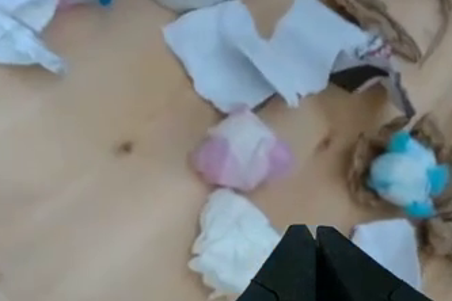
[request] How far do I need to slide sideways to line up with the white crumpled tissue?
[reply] 3 cm left
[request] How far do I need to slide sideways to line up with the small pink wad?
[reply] 3 cm left
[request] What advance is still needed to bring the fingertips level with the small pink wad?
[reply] 16 cm
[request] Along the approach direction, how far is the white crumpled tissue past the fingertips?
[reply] 13 cm
